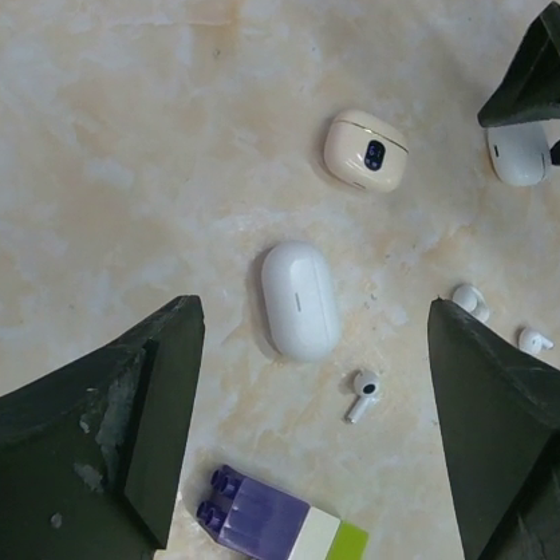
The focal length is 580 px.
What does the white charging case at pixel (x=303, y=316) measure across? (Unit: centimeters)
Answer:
3.7
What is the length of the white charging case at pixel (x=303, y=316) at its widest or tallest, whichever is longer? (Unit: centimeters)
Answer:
6.6
